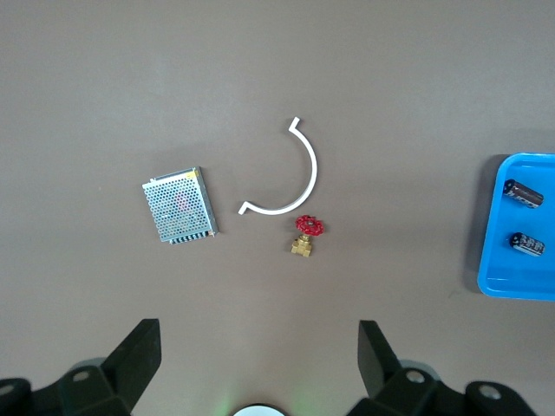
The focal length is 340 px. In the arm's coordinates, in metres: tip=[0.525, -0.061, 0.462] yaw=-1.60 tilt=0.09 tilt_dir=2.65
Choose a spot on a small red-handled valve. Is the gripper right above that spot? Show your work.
Small red-handled valve: at (309, 225)
Where the gripper would land: (284, 202)
Offset right in the picture ≈ 0.043 m
Offset up in the picture ≈ -0.037 m
Picture right, in the arm's axes = (cos(yaw), sin(yaw)) = (cos(-1.60), sin(-1.60)) = (-0.029, -1.000)
Picture up, in the arm's axes = (-sin(yaw), cos(yaw)) = (1.000, -0.029)
Move = offset right · picture right + offset up · picture up = 0.043 · (-0.029, -1.000) + (-0.037) · (1.000, -0.029) = (-0.038, -0.042) m
Target = tip + move = (0.525, -0.061) + (-0.038, -0.042) = (0.487, -0.103) m
Distance to move = √((-0.038)² + (-0.042)²) = 0.057 m
Lined up (within 0.02 m)? 0.057 ≥ 0.02, so no
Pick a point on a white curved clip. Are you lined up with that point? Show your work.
White curved clip: at (247, 205)
Where the gripper would land: (284, 202)
Offset right in the picture ≈ -0.067 m
Offset up in the picture ≈ -0.001 m
Picture right, in the arm's axes = (cos(yaw), sin(yaw)) = (cos(-1.60), sin(-1.60)) = (-0.029, -1.000)
Picture up, in the arm's axes = (-sin(yaw), cos(yaw)) = (1.000, -0.029)
Move = offset right · picture right + offset up · picture up = -0.067 · (-0.029, -1.000) + (-0.001) · (1.000, -0.029) = (0.001, 0.067) m
Target = tip + move = (0.525, -0.061) + (0.001, 0.067) = (0.526, 0.006) m
Distance to move = √(0.001² + 0.067²) = 0.067 m
Lined up (within 0.02 m)? 0.067 ≥ 0.02, so no
